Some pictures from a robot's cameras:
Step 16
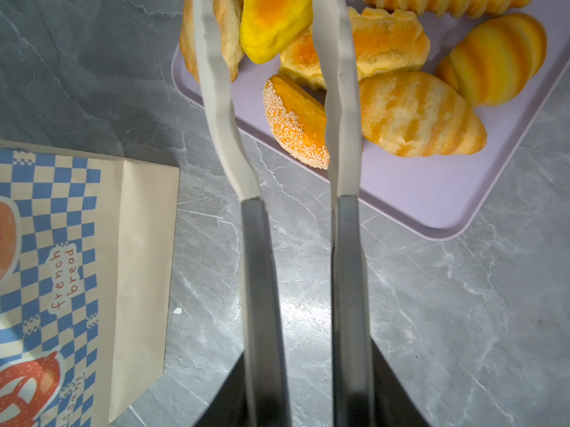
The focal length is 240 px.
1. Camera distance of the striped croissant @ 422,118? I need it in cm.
19 centimetres
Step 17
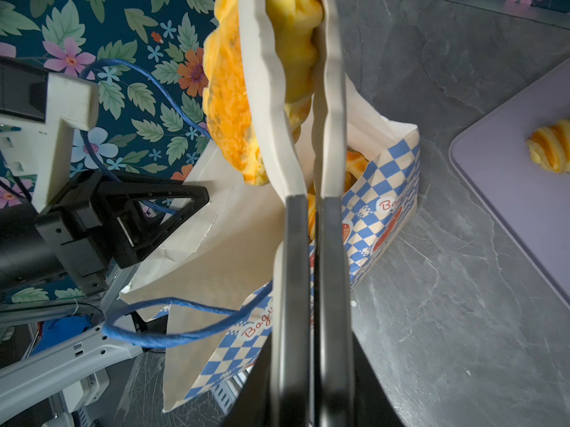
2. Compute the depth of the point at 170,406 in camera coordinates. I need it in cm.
20 centimetres
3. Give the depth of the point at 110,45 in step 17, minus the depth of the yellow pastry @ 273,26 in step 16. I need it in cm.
27 centimetres
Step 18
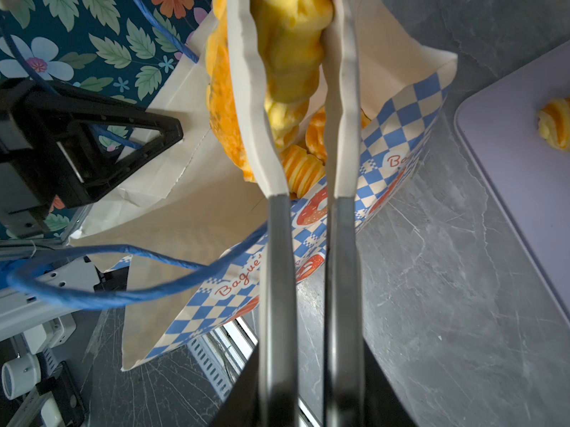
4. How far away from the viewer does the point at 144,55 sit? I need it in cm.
53 centimetres
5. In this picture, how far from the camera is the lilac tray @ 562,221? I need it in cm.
27 centimetres
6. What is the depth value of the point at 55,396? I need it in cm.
63 centimetres
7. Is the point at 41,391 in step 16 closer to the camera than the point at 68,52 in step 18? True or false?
true
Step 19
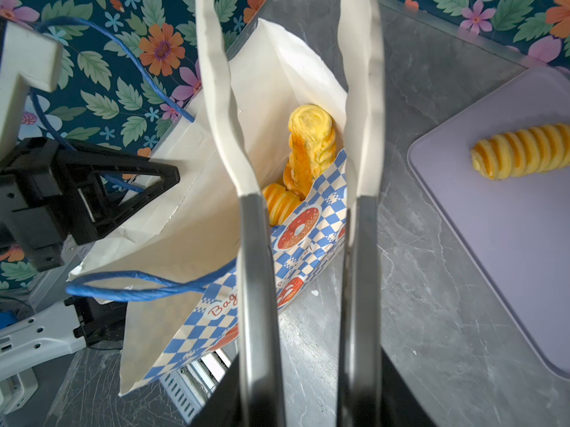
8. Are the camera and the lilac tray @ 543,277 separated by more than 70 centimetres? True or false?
false
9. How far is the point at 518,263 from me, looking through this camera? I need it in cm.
33 centimetres
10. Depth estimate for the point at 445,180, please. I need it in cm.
38 centimetres
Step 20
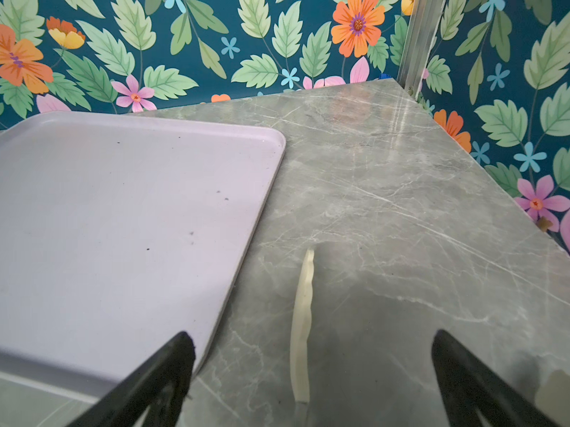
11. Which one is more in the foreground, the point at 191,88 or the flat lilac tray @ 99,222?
the flat lilac tray @ 99,222
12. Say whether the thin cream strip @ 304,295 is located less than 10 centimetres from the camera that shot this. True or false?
false
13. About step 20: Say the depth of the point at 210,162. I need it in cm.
29 centimetres
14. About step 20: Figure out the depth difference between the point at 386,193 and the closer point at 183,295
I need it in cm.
4 centimetres
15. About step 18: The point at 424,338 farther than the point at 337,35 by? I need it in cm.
25 centimetres
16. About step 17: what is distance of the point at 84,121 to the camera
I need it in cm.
18 centimetres
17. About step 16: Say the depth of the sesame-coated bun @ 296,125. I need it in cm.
22 centimetres
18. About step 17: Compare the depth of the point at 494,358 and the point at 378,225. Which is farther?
the point at 494,358
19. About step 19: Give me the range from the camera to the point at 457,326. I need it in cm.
35 centimetres
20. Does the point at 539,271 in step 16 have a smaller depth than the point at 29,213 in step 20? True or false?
true
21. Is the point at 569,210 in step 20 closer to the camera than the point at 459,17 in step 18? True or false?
true
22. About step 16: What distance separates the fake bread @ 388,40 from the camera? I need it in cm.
20 centimetres
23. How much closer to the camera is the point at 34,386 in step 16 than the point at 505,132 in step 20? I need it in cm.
6 centimetres
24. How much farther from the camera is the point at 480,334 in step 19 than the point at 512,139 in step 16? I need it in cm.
12 centimetres
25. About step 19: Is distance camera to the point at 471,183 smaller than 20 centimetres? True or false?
false
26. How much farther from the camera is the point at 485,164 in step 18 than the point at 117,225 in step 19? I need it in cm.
10 centimetres
